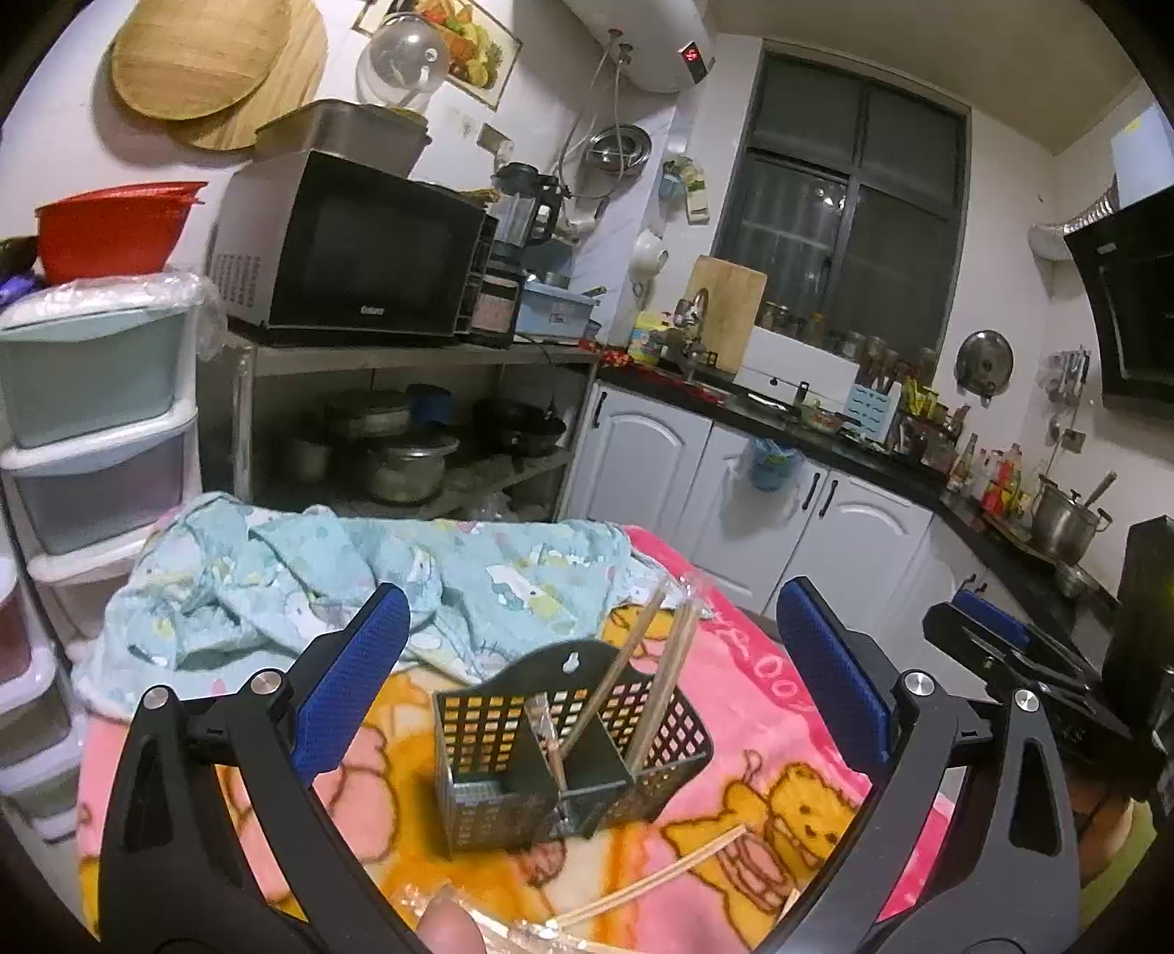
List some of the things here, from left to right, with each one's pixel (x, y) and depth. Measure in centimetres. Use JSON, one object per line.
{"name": "light blue blanket", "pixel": [230, 590], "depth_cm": 31.4}
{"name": "black microwave oven", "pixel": [310, 246], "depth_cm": 48.2}
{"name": "dark gray plastic basket", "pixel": [496, 787], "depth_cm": 28.8}
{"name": "black blender", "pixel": [527, 210], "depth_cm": 92.7}
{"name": "wooden chopstick", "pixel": [598, 698], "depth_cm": 27.4}
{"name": "wooden chopstick", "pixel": [682, 635], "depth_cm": 30.2}
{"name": "wooden cutting board", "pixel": [737, 292], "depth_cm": 175.1}

